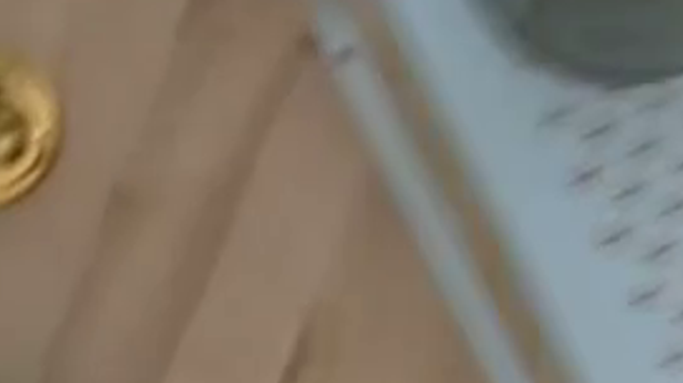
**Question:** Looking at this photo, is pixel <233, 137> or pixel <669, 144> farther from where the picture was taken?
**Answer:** Given pixel <233, 137> and pixel <669, 144>, the farther one from the lens is pixel <233, 137>.

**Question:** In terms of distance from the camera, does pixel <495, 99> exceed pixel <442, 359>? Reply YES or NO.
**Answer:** NO

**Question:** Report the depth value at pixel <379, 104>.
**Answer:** The camera is separated from pixel <379, 104> by 0.340 m.

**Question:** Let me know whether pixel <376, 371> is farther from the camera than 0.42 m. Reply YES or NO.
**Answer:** NO

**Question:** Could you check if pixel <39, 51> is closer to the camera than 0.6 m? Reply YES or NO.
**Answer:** YES

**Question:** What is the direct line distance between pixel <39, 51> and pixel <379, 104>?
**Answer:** Going straight from pixel <39, 51> to pixel <379, 104> covers 0.141 m.

